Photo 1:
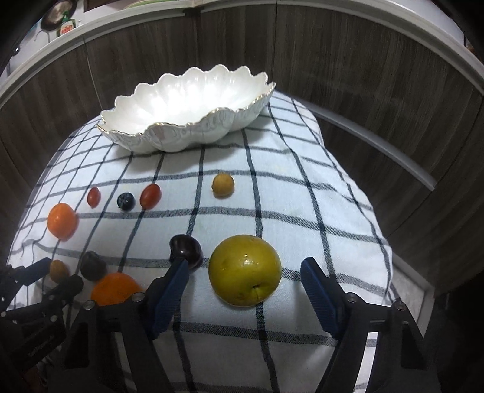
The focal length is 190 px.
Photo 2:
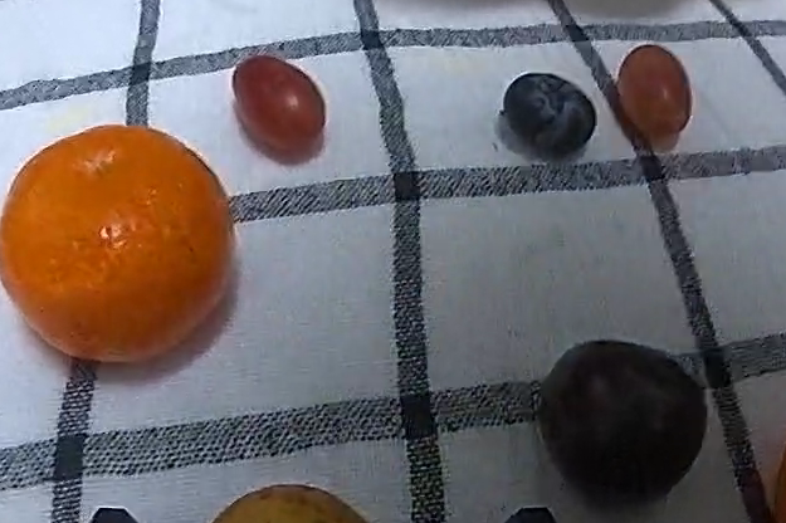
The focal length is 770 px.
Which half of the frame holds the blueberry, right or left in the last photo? right
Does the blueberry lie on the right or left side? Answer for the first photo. left
